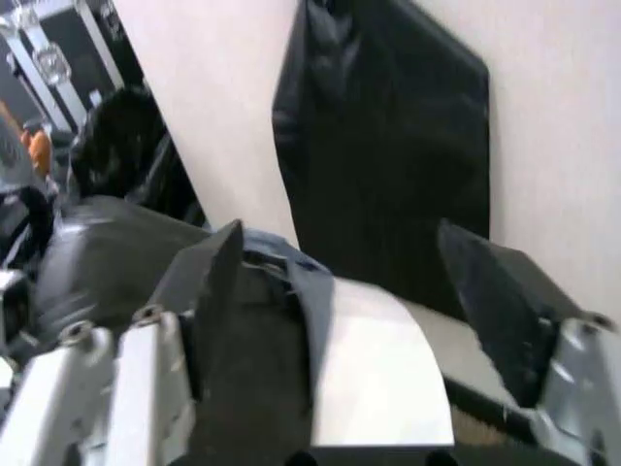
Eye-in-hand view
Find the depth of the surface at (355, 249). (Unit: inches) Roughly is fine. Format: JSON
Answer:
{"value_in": 19}
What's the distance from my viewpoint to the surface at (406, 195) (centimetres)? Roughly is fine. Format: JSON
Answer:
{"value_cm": 38}
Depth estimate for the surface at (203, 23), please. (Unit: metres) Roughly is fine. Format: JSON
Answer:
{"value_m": 0.51}
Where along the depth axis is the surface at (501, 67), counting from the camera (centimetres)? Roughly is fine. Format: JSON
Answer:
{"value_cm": 27}
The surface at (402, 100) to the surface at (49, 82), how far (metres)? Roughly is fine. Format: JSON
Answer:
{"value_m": 1.10}
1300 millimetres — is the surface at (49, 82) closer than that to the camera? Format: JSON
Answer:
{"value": true}
